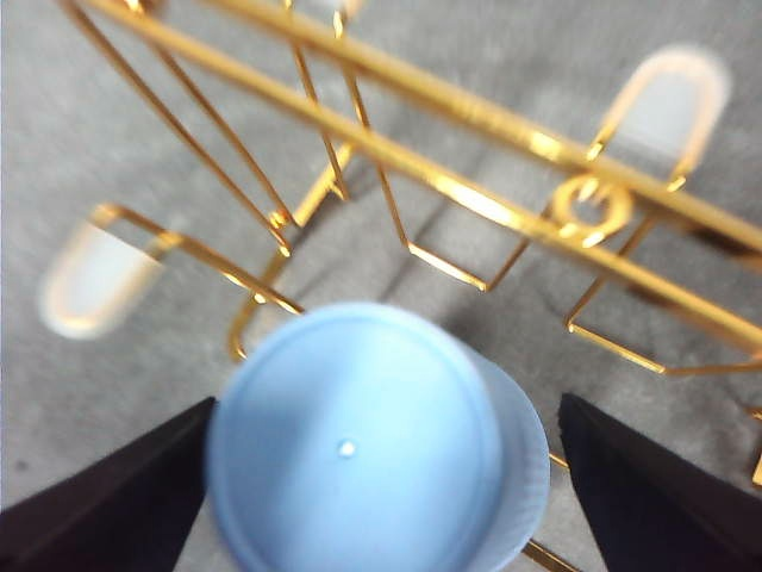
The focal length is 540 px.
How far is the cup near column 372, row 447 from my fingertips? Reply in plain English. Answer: Distance from the claw tips to the cup near column 372, row 447 is estimated at 0.028 meters.
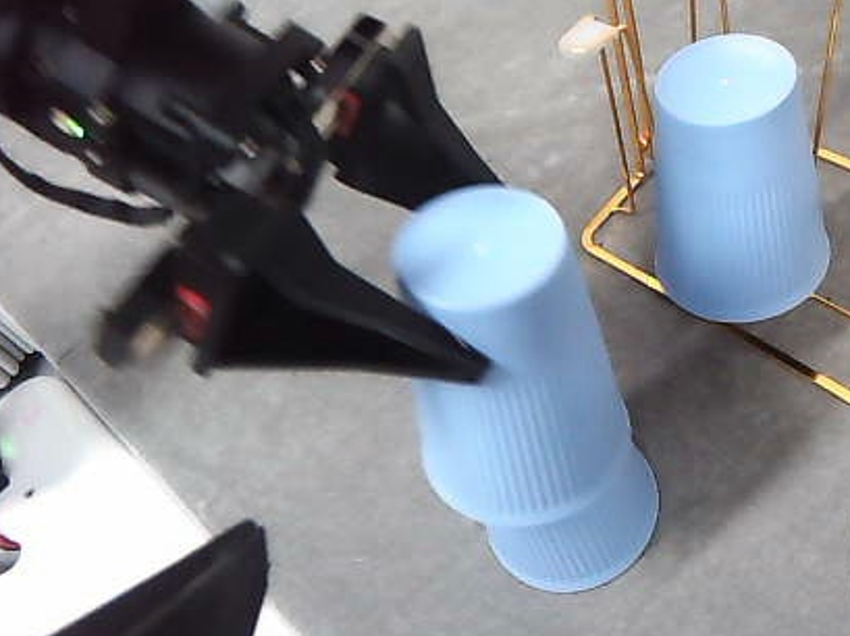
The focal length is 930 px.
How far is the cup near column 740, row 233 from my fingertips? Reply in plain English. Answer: Distance from the claw tips to the cup near column 740, row 233 is estimated at 0.287 meters.
